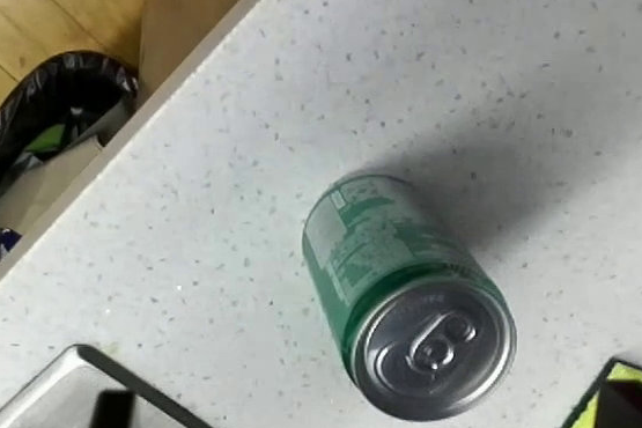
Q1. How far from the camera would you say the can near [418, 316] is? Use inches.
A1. About 10.7 in.

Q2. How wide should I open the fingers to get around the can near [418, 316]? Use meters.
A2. Looks like 0.056 m.

